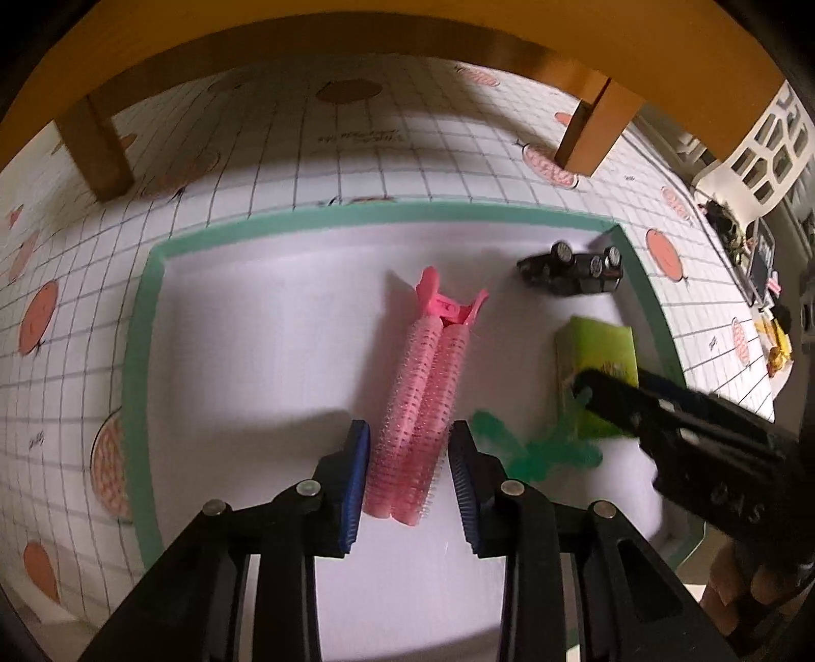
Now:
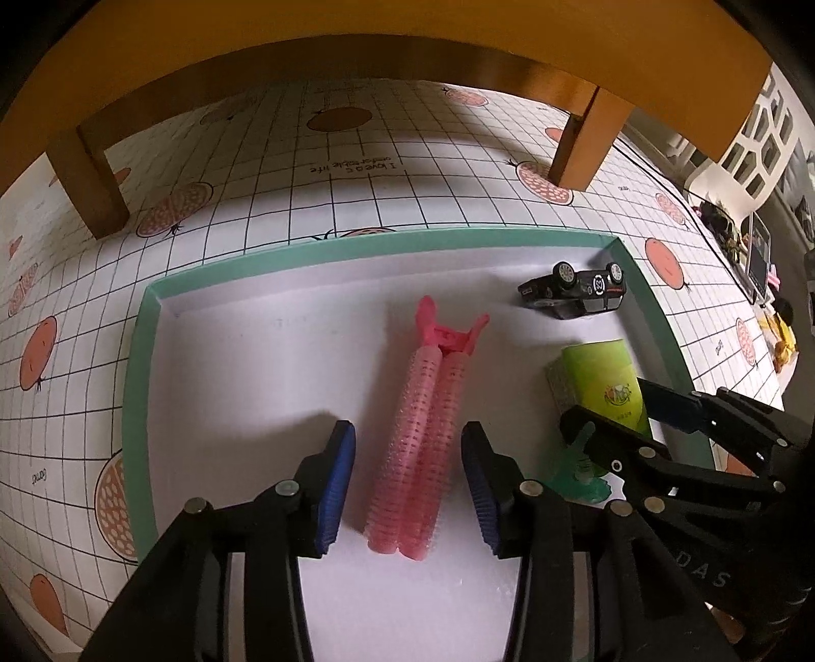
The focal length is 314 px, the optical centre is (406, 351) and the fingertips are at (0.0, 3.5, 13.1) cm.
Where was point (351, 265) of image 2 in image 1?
[354, 232]
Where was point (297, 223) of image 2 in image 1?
[303, 190]
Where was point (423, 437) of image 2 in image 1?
[421, 404]
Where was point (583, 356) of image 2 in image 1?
[581, 336]
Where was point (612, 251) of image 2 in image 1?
[612, 237]
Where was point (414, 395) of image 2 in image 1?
[414, 363]
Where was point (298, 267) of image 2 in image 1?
[301, 231]
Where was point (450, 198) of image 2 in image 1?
[455, 173]
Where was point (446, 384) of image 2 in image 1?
[446, 355]
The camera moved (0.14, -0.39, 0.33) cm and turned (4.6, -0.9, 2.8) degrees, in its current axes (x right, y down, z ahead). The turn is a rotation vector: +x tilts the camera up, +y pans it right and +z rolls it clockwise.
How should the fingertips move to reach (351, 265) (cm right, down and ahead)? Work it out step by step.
Same point in image 1: (354, 232)
Lens distortion: small
With the camera's turn undone = (354, 232) rotated by (-4.6, 0.9, -2.8) degrees = (355, 263)
Disparity in x = 355 - 351 = 4 px, too small to triangulate
Depth ≈ 15.4 cm
Right of the camera ≈ -2.8 cm
Down from the camera ≈ -4.4 cm
From the fingertips = (right, down, depth) - fingertips = (-2.8, -4.4, 15.4) - (0.0, 3.5, 13.1) = (-2.8, -7.9, 2.3) cm
Between the fingers? no
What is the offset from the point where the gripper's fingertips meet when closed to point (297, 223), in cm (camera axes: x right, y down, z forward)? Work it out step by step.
Same point in image 1: (303, 190)
Lens distortion: too large to triangulate
Depth ≈ 18.2 cm
Right of the camera ≈ -7.0 cm
Down from the camera ≈ -8.2 cm
From the fingertips = (right, down, depth) - fingertips = (-7.0, -8.2, 18.2) - (0.0, 3.5, 13.1) = (-7.0, -11.7, 5.1) cm
Between the fingers? no
